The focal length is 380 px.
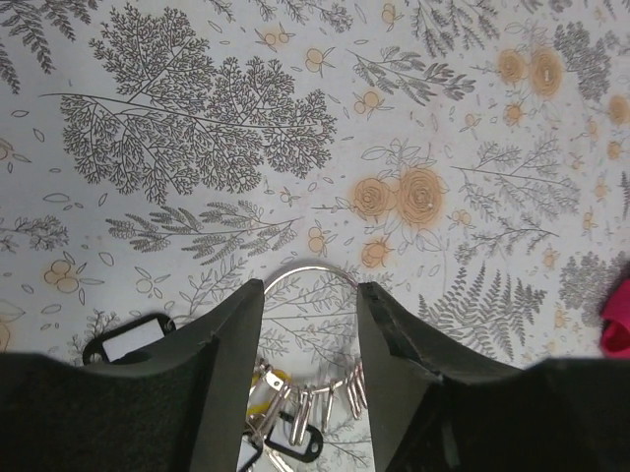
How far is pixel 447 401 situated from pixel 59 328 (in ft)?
0.688

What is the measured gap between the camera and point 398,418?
8.4 cm

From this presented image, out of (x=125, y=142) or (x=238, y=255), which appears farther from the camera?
(x=238, y=255)

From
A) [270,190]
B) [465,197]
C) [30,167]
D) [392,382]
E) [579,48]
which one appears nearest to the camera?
[392,382]

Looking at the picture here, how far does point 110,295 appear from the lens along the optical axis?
205mm

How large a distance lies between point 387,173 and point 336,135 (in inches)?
1.81

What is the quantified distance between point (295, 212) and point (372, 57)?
0.393 feet

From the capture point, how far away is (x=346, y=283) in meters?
0.260

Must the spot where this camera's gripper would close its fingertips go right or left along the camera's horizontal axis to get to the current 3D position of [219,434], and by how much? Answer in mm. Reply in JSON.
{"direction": "left", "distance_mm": 19}

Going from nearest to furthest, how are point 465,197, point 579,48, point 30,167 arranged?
1. point 30,167
2. point 465,197
3. point 579,48

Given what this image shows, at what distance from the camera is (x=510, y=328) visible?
0.325 metres

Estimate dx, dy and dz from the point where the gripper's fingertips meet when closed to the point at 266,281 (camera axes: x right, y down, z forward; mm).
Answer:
(-28, 6, 89)

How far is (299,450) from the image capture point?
0.829 feet

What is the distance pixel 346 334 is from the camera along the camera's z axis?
0.860 feet

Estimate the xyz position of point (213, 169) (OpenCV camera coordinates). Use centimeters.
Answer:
(-6.1, -4.2, 22.2)

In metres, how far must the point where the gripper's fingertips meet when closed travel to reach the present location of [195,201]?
0.105

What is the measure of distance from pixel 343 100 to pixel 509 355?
0.829 ft

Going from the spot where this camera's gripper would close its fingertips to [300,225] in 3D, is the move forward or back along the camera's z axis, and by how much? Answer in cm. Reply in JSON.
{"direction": "forward", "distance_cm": 9.6}

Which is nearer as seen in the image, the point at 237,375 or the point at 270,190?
the point at 237,375

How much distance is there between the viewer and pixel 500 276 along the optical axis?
1.039 ft

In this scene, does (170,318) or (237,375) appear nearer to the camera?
(237,375)

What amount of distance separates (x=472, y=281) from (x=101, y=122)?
0.276 meters

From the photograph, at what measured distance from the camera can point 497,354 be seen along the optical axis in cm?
32.1

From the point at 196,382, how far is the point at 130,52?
0.198 m

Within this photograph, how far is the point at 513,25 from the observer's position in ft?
1.011

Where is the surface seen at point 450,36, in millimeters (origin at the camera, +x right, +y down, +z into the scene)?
(99, -153, 284)

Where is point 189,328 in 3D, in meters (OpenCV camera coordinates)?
(-0.031, 0.021, 0.093)
